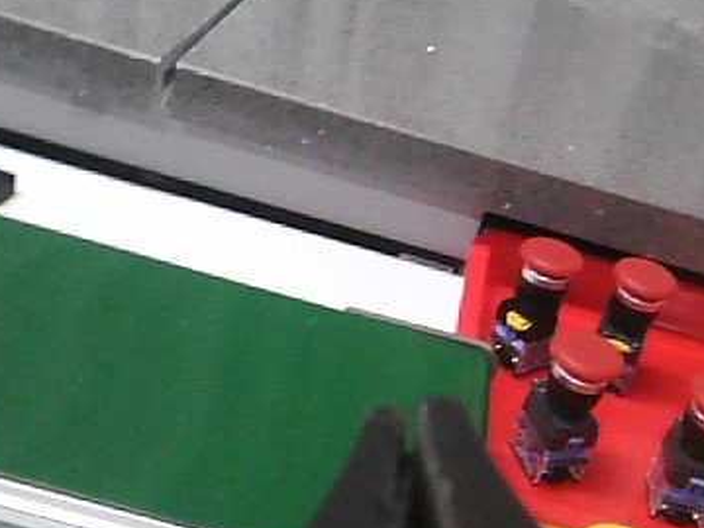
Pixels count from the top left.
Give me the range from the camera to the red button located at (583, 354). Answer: 47.5cm.
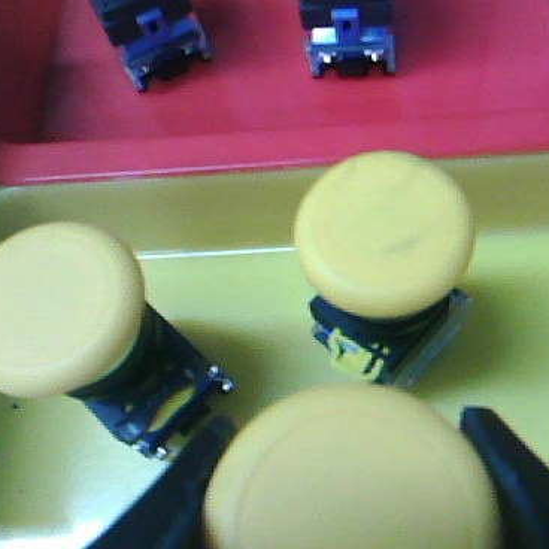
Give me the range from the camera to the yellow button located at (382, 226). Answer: 15.3cm.
